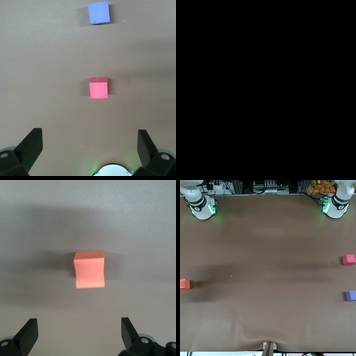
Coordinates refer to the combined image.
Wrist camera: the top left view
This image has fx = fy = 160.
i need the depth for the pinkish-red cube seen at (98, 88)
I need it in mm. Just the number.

559

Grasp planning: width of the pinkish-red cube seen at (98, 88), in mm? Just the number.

63

